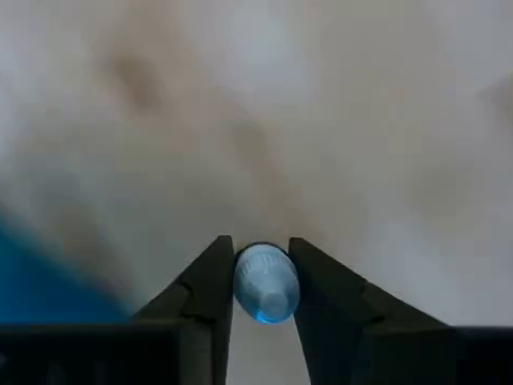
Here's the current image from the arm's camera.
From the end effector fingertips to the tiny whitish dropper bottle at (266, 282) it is 0.03 m.
